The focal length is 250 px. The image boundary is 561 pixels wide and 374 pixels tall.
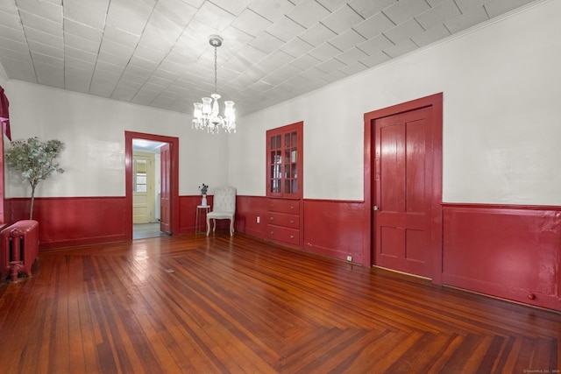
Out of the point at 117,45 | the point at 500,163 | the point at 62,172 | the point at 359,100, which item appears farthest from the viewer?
the point at 62,172

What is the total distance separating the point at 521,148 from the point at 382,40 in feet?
6.34

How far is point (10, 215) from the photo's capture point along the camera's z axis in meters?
4.20

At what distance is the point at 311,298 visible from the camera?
2750 mm

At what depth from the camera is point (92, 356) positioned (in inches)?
69.3

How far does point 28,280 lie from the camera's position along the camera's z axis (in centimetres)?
318

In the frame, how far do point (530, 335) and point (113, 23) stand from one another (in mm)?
4956

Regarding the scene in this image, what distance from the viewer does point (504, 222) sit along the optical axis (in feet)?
8.82

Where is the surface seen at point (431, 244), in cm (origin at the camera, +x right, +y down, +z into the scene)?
(191, 73, 321)

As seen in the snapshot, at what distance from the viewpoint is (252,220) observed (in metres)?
6.24

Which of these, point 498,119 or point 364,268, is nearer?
point 498,119

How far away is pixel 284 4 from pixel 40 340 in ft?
11.7

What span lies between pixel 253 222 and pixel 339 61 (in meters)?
3.97

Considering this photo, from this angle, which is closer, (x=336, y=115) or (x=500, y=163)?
(x=500, y=163)

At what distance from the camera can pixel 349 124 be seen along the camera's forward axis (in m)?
4.15

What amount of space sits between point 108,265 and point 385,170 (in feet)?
14.4

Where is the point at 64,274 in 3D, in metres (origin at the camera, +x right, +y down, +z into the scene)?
(-2.90, 1.18, 3.42)

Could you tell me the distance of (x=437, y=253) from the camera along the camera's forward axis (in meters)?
3.14

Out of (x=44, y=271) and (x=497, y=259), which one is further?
(x=44, y=271)

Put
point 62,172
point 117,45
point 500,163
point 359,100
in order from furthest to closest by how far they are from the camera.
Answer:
1. point 62,172
2. point 359,100
3. point 117,45
4. point 500,163

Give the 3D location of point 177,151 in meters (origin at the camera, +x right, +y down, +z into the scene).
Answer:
(-2.52, -0.88, 6.22)

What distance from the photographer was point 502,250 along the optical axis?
2.70 metres

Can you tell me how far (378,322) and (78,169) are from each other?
5.78 meters
